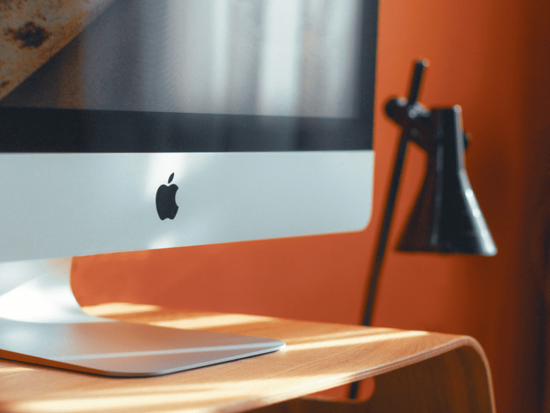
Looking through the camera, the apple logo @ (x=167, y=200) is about 82 centimetres away.
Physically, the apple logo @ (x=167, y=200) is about 4 centimetres in length.
